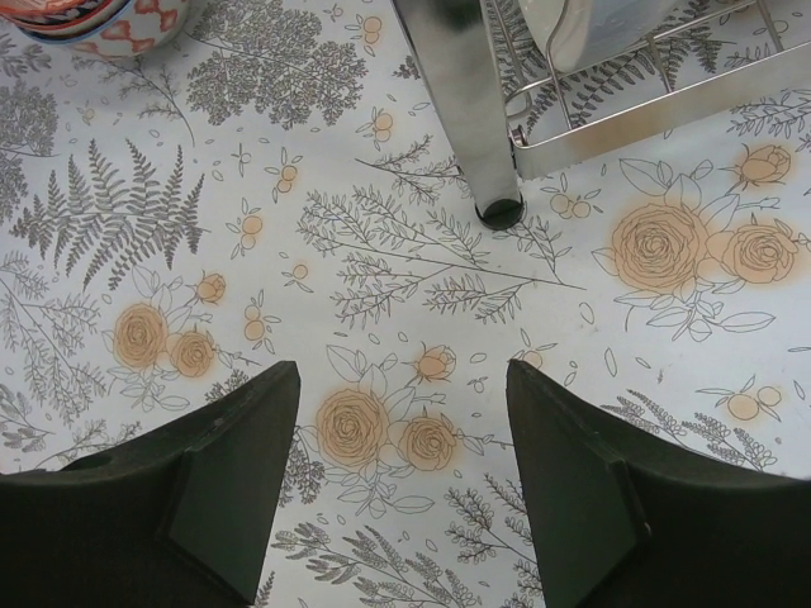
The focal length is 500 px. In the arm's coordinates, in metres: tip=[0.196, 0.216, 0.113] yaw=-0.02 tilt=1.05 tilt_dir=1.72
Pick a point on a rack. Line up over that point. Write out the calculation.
Rack: pixel (449, 32)
Where the gripper would land: (463, 377)
Gap right in the image ≈ 0.024 m (measured in the arm's xy plane; from this camera angle, the point appears left of the landing spot)
Gap up in the image ≈ 0.080 m
Image right, in the arm's axes = (cos(yaw), sin(yaw)) = (cos(-0.02), sin(-0.02)) = (1.000, -0.020)
Image up, in the arm's axes = (-sin(yaw), cos(yaw)) = (0.020, 1.000)
Move = gap right * image right + gap up * image up = 0.024 * (1.000, -0.020) + 0.080 * (0.020, 1.000) = (0.026, 0.080) m
Goal = tip + move = (0.196, 0.216) + (0.026, 0.080) = (0.222, 0.296) m
Length of the move = sqrt(0.026^2 + 0.080^2) = 0.084 m
Lined up to begin with (within 0.02 m)? 0.084 >= 0.02, so no
